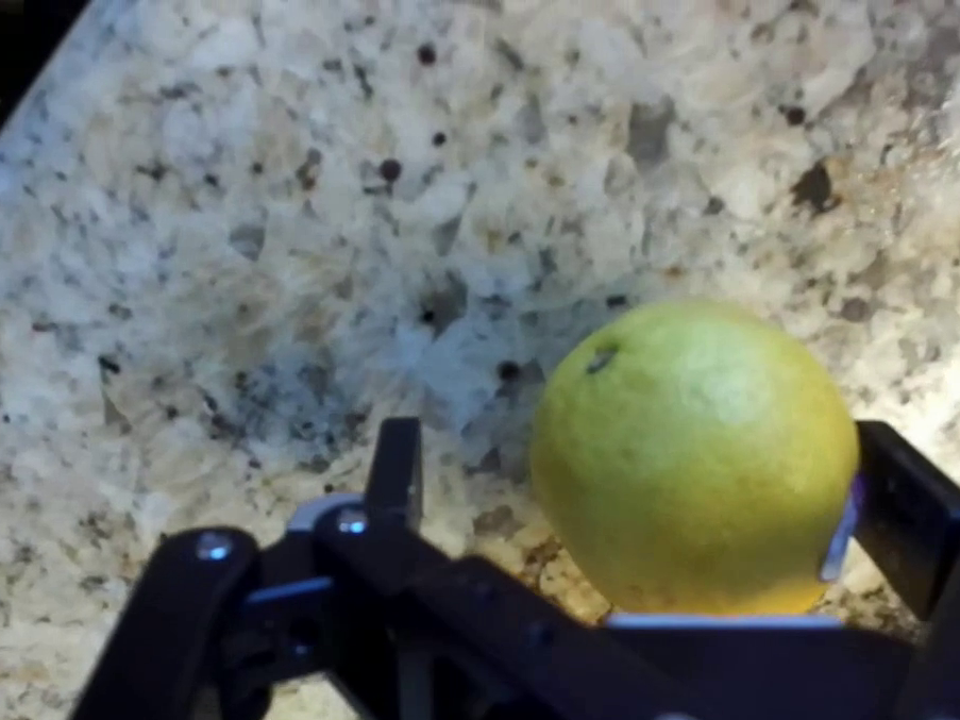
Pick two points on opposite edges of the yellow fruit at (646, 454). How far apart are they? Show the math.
Actual span ≈ 5.6 cm
Edge pixels: (529, 450), (859, 463)
Apparent span = √((859 − 529)² + (463 − 450)²) = 330 px
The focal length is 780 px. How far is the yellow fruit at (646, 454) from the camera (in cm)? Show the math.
Depth = focal length × actual span / apparent span = 780 × 5.6 / 330 = 13.2 cm
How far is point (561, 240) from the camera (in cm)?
15.5
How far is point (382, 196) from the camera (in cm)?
15.0
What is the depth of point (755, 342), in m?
0.130
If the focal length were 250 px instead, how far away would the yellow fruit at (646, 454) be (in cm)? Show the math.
Depth = focal length × actual span / apparent span = 250 × 5.6 / 330 = 4.2 cm
